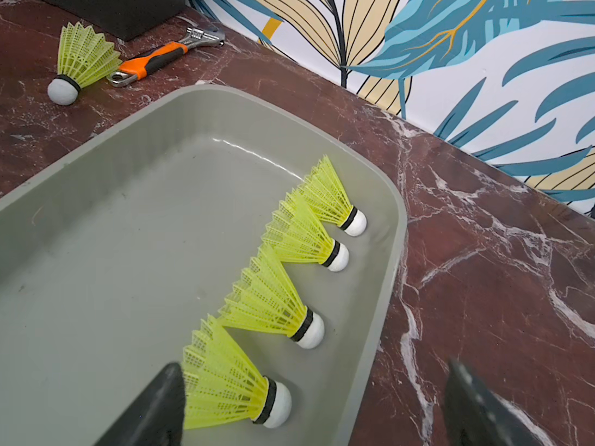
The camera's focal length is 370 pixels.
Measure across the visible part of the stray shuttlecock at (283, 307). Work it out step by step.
Actual span ≈ 8.2 cm
Edge pixels: (238, 281), (324, 330)
Apparent span = √((324 - 238)² + (330 - 281)²) = 99 px
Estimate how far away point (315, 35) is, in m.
0.593
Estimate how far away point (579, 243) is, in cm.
49.2
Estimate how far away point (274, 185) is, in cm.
39.7
